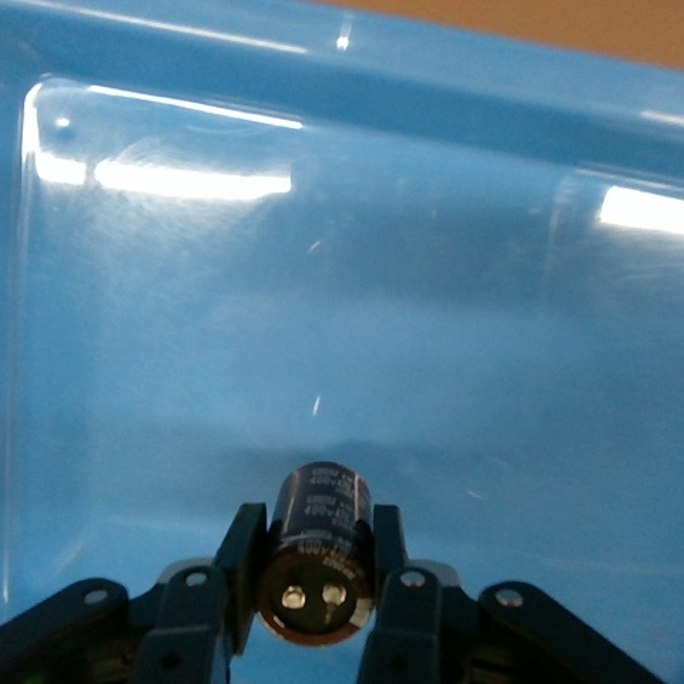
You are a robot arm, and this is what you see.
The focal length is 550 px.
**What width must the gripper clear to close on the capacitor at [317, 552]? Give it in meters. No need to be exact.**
0.03 meters

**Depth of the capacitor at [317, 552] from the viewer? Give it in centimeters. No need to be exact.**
13 centimeters

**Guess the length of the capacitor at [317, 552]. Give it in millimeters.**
49 millimeters

